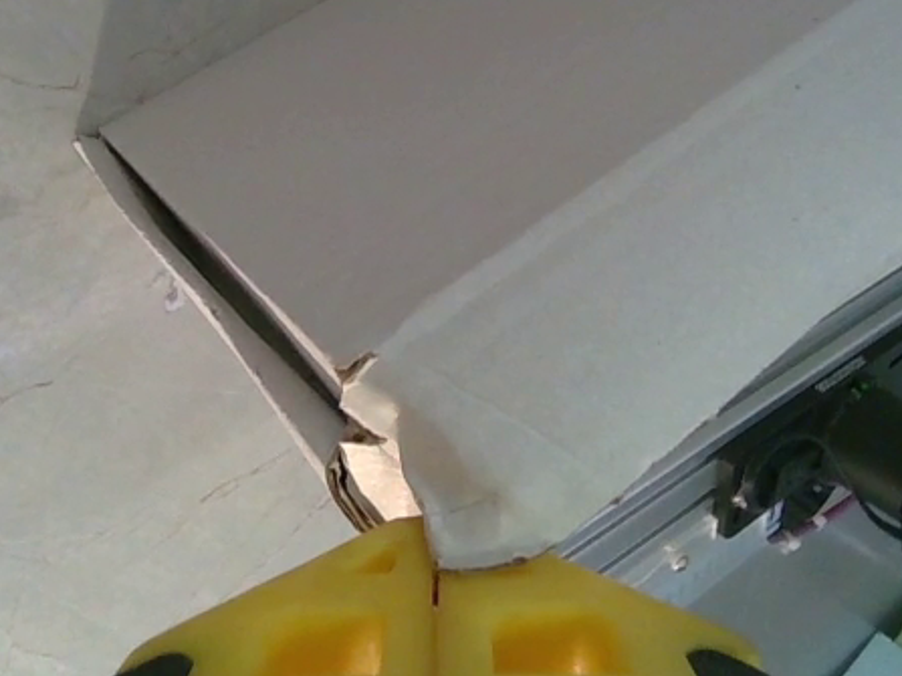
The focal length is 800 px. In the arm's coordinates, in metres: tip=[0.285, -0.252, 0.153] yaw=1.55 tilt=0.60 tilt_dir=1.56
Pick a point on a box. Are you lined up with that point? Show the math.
Box: pixel (509, 208)
Where the gripper would land if it went straight down: (117, 215)
Gap right in the image ≈ 0.023 m
Gap up in the image ≈ 0.034 m
Image right, in the arm's axes = (cos(yaw), sin(yaw)) = (cos(1.55), sin(1.55)) = (0.021, 1.000)
Image up, in the arm's axes = (-sin(yaw), cos(yaw)) = (-1.000, 0.021)
Move = gap right * image right + gap up * image up = 0.023 * (0.021, 1.000) + 0.034 * (-1.000, 0.021) = (-0.034, 0.024) m
New position = tip + move = (0.285, -0.252) + (-0.034, 0.024) = (0.251, -0.228) m
Length of the move = sqrt((-0.034)^2 + 0.024^2) = 0.042 m
Lined up (within 0.02 m)? 0.042 >= 0.02, so no
